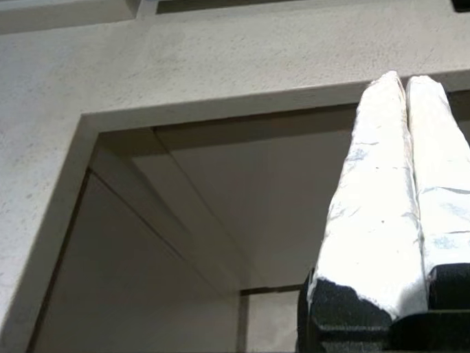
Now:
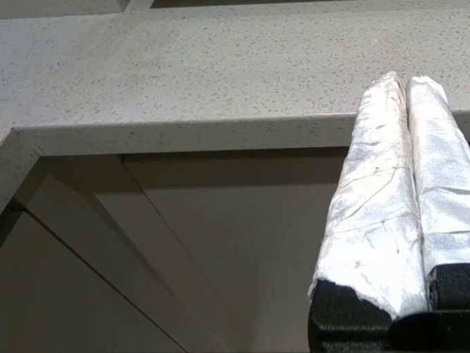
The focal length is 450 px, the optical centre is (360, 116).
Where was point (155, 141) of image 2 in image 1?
[184, 115]
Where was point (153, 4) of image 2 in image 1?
[157, 10]
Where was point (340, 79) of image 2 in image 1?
[309, 61]
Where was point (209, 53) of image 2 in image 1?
[212, 48]
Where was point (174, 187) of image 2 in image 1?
[194, 147]
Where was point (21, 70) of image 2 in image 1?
[70, 71]
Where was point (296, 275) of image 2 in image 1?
[286, 206]
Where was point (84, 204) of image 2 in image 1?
[125, 166]
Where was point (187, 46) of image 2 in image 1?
[194, 44]
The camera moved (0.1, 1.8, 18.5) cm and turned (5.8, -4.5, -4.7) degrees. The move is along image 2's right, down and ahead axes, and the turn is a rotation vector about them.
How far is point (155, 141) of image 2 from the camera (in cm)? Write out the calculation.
In image 1: (184, 115)
Lens distortion: small
Without the rotation = (184, 115) rotated by (-5.8, 4.5, 4.7) degrees = (222, 147)
Parallax in x = 222 - 155 = 67 px
Pixels from centre = 222 - 360 = -138 px
Depth = (focal length * move right - pixels from centre * move ahead) / parallax = (450 * 0.1 - (-138) * 18.5) / 67 = (45 - (-2553)) / 67 = 2598 / 67 = 38.8 cm
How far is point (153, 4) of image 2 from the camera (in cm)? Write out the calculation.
In image 1: (157, 10)
Lens distortion: small
Without the rotation = (157, 10) rotated by (-5.8, 4.5, 4.7) degrees = (209, 46)
Parallax in x = 209 - 153 = 56 px
Pixels from centre = 209 - 360 = -151 px
Depth = (focal length * move right - pixels from centre * move ahead) / parallax = (450 * 0.1 - (-151) * 18.5) / 56 = (45 - (-2793.5)) / 56 = 2838.5 / 56 = 50.7 cm
